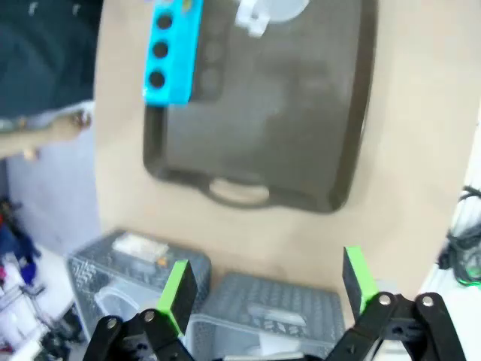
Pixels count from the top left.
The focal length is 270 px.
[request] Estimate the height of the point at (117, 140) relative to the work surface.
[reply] 0mm
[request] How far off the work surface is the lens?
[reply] 358mm
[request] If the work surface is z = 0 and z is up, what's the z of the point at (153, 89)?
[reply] 59mm
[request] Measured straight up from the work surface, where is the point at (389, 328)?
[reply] 282mm
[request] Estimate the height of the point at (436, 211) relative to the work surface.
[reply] 0mm
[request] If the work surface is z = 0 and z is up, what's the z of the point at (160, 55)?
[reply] 53mm
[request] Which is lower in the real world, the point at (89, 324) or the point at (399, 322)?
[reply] the point at (89, 324)
